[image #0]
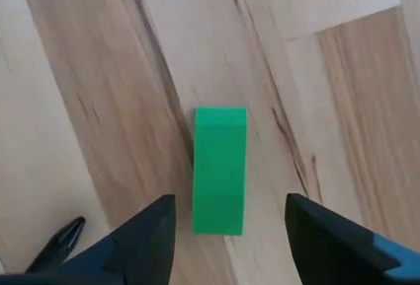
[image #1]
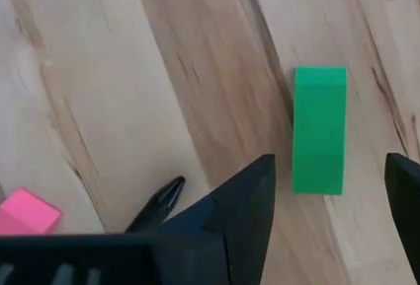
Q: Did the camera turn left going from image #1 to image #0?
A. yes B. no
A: B. no
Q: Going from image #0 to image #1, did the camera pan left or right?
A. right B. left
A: B. left
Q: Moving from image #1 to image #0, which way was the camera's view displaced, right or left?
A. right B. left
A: A. right
